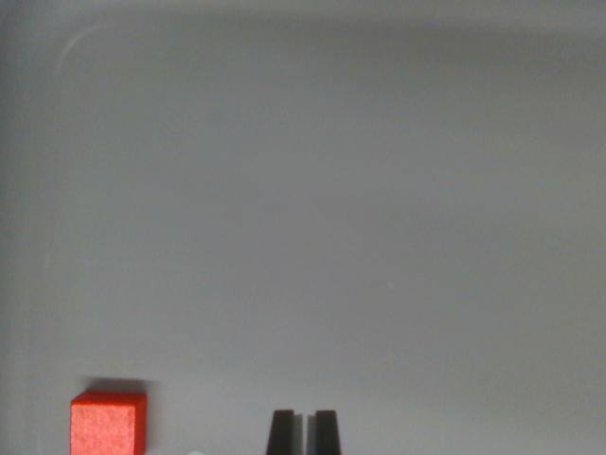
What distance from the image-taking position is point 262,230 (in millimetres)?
392

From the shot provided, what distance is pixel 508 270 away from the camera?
38.8 cm

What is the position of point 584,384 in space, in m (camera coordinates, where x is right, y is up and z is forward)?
(0.185, -0.100, 0.389)

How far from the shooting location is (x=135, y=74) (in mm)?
390

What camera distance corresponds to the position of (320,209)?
0.390 meters

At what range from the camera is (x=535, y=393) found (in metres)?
0.390

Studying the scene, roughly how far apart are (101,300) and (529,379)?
29.4cm

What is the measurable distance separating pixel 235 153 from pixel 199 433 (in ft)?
0.632

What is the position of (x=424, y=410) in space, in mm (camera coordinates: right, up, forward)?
(79, -119, 392)

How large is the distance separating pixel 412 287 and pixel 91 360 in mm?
224

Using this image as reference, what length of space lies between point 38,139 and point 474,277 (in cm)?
30.7

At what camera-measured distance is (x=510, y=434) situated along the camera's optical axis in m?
0.391

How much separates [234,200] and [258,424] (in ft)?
0.503

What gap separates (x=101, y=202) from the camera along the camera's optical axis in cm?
39.4

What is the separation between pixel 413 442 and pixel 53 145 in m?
0.314

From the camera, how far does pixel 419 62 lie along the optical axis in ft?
1.260

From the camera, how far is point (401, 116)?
0.386m

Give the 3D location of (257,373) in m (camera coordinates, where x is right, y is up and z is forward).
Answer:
(-0.034, -0.095, 0.395)
